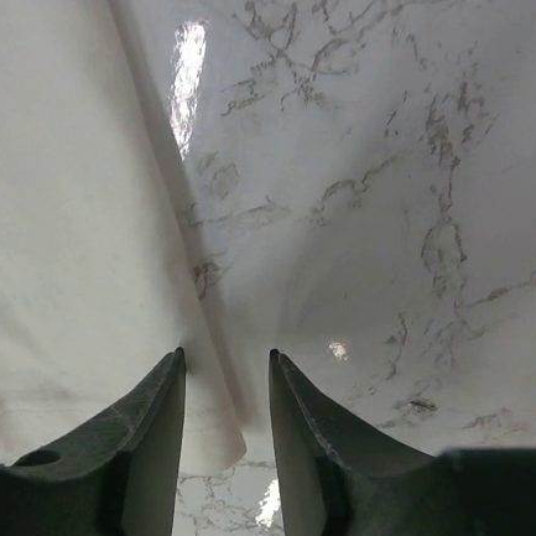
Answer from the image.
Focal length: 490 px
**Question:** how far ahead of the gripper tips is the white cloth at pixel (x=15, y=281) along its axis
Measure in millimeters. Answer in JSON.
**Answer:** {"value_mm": 40}

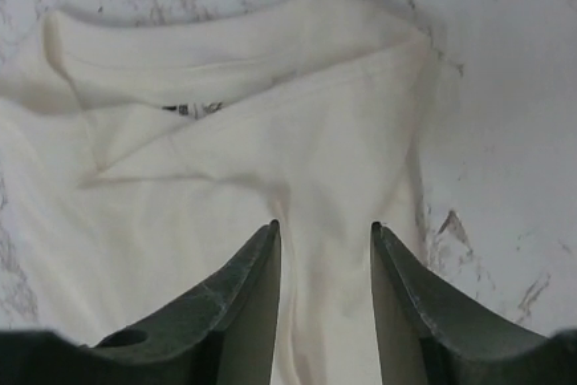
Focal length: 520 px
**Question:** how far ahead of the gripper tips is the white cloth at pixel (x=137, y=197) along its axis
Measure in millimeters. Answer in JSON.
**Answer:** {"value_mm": 85}

